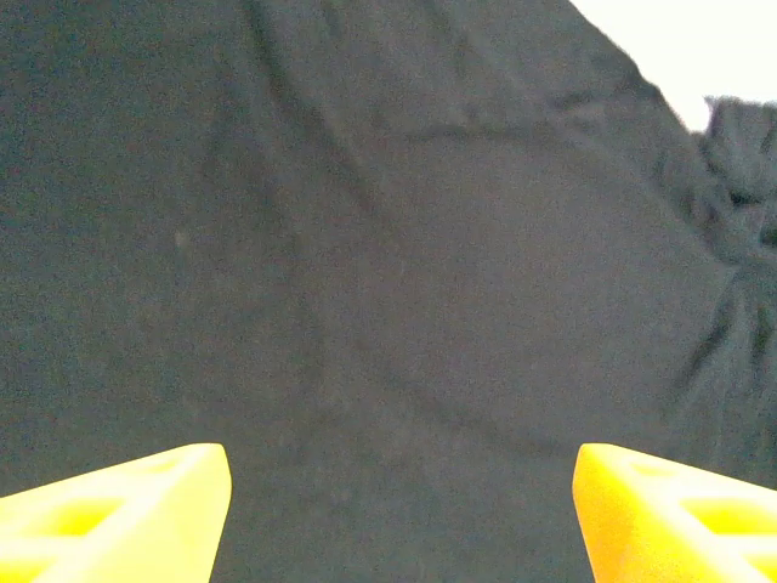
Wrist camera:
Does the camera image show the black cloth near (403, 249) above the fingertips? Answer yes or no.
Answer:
yes
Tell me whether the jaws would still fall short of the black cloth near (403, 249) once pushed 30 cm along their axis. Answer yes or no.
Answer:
no
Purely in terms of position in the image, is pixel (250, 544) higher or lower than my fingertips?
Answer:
lower
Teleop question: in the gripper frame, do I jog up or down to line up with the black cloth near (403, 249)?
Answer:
down
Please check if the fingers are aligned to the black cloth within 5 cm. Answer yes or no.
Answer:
yes
